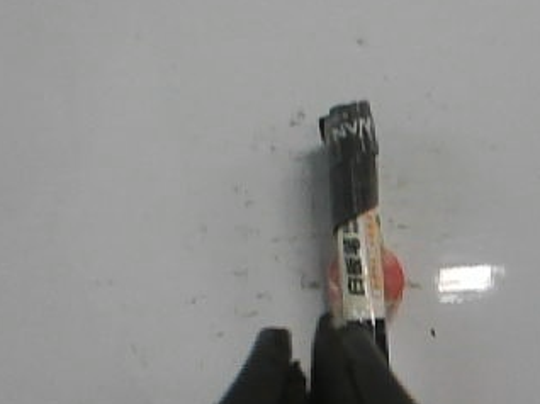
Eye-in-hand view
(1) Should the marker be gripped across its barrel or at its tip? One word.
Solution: Barrel
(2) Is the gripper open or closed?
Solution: The gripper looks nearly closed, with its fingers close together.
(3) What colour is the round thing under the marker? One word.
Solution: Red
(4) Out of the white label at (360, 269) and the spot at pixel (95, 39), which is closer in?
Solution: white label at (360, 269)
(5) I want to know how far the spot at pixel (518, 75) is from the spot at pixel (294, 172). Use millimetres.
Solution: 98
